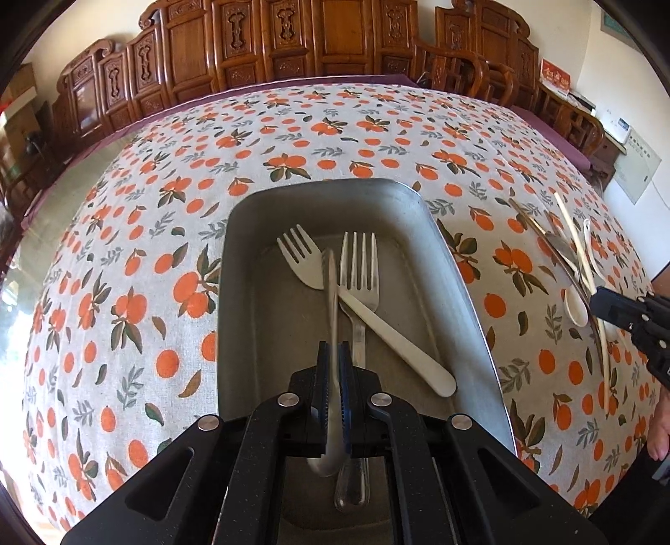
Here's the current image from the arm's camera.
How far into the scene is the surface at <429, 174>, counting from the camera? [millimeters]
Approximately 255 mm.

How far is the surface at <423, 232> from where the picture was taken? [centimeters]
Approximately 15.6 cm.

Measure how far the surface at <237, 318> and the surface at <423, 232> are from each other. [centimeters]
Approximately 12.4 cm.

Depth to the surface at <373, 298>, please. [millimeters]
Approximately 167 mm.

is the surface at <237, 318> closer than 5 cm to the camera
No.

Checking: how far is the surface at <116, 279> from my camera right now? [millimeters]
Approximately 185 mm.

